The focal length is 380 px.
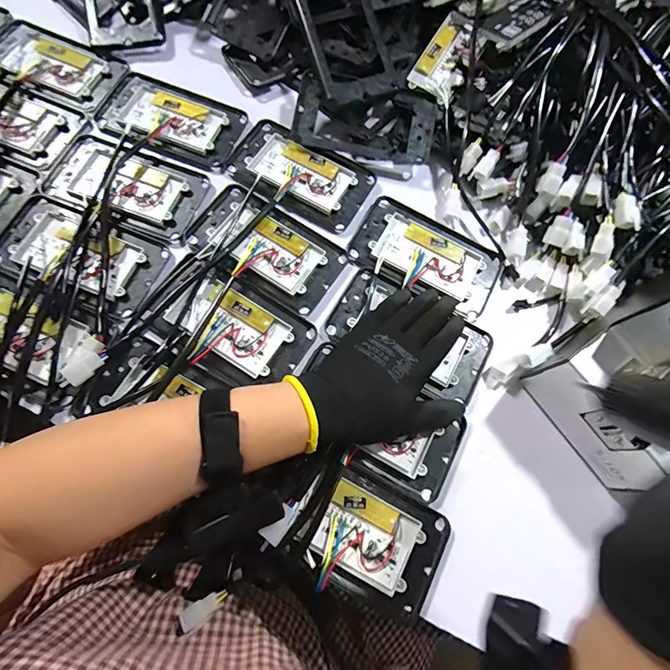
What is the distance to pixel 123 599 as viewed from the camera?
12.12 inches

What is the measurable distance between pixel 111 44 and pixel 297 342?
0.430 metres

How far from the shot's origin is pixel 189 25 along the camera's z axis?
1.637 ft

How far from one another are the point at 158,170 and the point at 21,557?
0.368 metres

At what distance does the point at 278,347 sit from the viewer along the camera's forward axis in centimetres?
36.9

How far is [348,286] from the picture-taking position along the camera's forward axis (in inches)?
15.78

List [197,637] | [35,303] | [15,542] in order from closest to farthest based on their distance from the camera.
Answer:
[15,542], [197,637], [35,303]

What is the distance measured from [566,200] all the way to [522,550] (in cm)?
34.0

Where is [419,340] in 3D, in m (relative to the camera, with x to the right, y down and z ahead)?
(0.079, 0.005, 0.358)

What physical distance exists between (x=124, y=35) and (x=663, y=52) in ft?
1.962

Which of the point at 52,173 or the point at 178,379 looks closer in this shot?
the point at 178,379

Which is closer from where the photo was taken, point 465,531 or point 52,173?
point 465,531

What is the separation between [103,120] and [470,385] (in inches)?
19.59

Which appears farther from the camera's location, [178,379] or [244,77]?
[244,77]

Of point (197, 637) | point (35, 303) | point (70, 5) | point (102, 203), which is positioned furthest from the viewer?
point (70, 5)

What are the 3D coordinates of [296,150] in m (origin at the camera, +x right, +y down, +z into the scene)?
(-0.044, -0.212, 0.443)

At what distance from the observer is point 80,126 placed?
1.407 feet

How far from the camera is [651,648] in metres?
0.163

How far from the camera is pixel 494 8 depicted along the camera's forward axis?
46.0 centimetres

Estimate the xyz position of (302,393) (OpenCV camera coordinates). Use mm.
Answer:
(-25, 45, 294)

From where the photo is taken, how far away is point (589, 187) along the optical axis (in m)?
0.386

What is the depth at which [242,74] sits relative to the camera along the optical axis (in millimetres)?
469

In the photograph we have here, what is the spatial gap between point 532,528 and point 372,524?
0.136m
